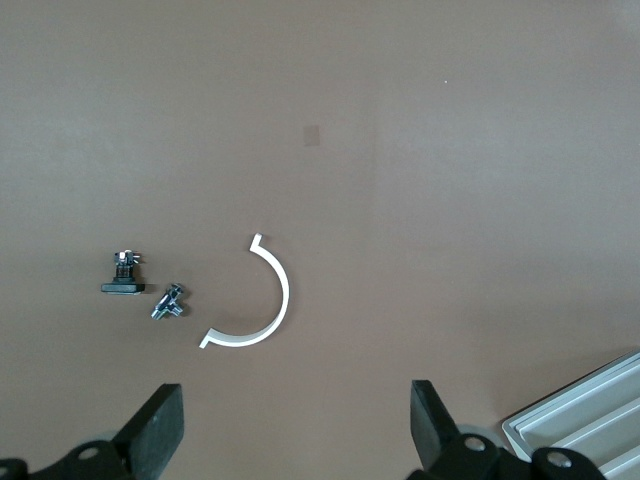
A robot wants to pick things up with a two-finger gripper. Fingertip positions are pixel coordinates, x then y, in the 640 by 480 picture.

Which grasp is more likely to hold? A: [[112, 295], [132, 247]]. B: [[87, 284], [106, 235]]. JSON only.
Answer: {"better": "A", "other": "misses"}

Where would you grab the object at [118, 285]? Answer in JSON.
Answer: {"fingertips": [[115, 246], [139, 299]]}

